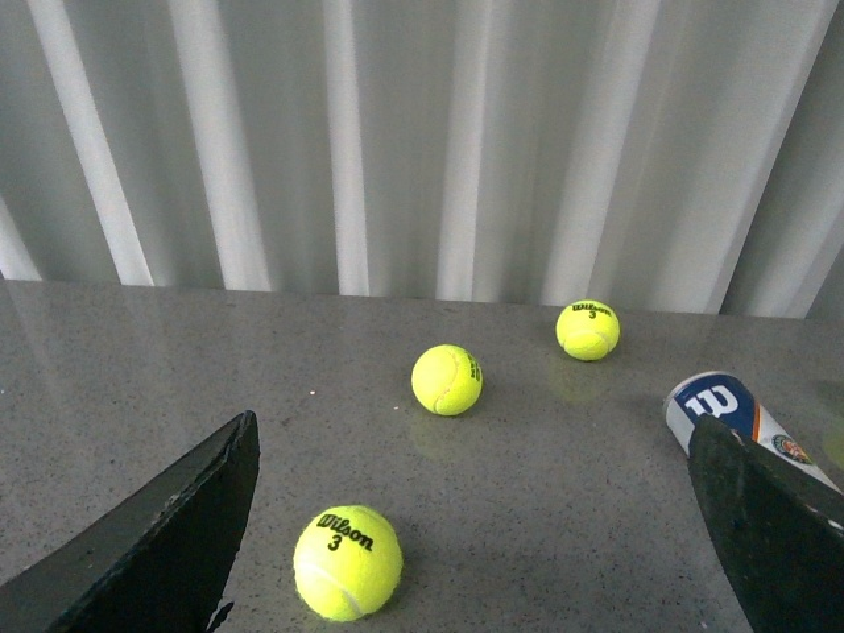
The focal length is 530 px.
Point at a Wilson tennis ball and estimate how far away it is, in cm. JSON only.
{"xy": [587, 323], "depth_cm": 57.5}
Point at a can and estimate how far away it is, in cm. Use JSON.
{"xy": [716, 394], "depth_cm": 42.1}
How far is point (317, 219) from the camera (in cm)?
68.2
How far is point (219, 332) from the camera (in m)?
0.62
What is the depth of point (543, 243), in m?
0.68
